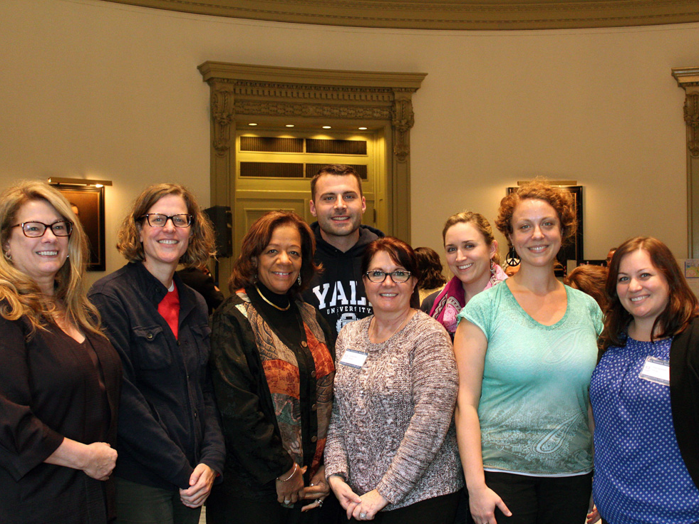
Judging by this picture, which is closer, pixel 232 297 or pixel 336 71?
pixel 232 297

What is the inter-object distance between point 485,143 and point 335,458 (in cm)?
663

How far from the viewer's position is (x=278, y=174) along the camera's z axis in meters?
8.31

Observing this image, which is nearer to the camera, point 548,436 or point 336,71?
point 548,436

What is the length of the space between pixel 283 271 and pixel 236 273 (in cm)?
20

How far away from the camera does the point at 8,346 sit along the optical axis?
1.74 m

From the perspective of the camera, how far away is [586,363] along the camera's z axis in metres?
2.12

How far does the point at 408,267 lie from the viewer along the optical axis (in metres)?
2.34

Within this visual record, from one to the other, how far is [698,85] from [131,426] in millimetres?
8240

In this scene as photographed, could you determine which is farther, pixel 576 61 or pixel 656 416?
pixel 576 61

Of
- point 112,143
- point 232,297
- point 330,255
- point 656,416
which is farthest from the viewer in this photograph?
point 112,143

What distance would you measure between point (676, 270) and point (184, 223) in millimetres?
1665

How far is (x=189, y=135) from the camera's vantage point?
7.56 m

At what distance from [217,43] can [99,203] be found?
92.6 inches

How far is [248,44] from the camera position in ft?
25.3

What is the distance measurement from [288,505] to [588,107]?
7.40 m

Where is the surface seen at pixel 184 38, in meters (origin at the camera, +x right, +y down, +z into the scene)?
(-1.93, -2.63, 7.52)

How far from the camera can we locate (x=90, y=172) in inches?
282

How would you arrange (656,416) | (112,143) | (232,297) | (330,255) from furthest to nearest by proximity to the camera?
(112,143)
(330,255)
(232,297)
(656,416)

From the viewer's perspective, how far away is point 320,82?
7.78 meters

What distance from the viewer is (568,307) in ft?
7.32

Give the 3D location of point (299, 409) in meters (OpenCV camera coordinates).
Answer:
(-0.18, 0.53, 2.32)

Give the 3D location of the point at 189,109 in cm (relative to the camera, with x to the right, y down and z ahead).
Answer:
(-188, -180, 756)
